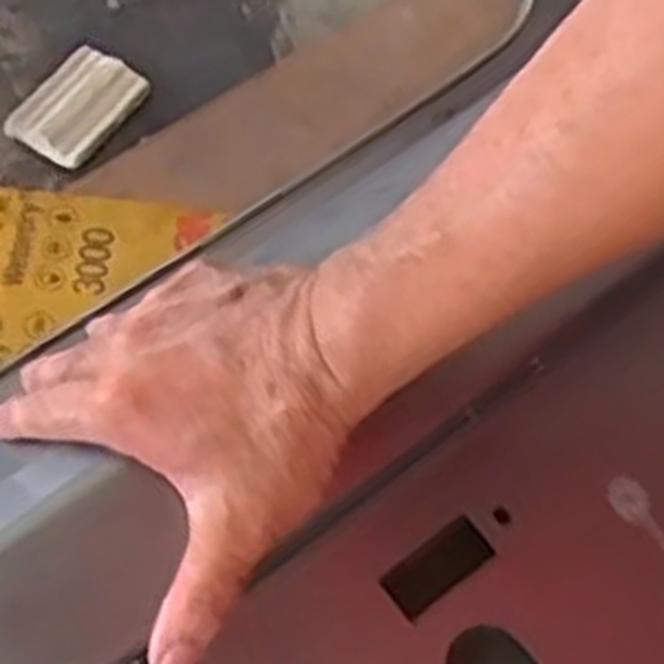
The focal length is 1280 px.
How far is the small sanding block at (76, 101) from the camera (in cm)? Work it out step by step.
Edges: (31, 153), (123, 60)
True size ≈ 7.3 cm
Size in pixels = √((123 - 31)² + (153 - 60)²) = 131 px
Depth = focal length · true size / size in pixels = 1280 · 7.3 / 131 = 71.3 cm
